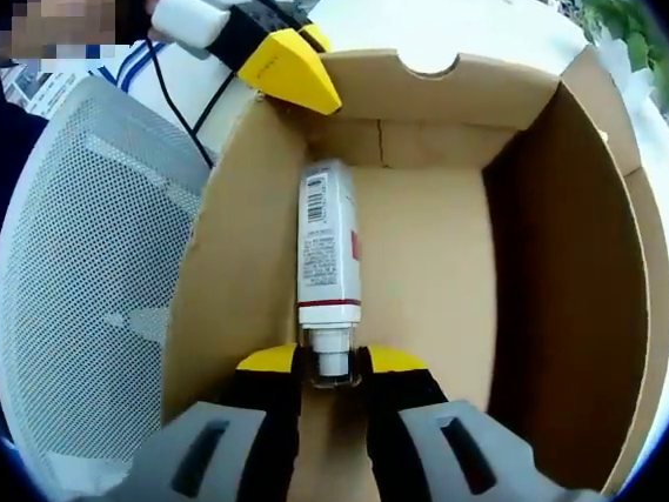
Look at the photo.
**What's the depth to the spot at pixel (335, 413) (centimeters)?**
11.3 centimetres.

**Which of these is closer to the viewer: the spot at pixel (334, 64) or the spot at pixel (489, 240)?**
The spot at pixel (334, 64).

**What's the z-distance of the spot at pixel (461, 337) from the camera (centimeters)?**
11.6 centimetres.

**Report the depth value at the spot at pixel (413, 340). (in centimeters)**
12.1 centimetres.

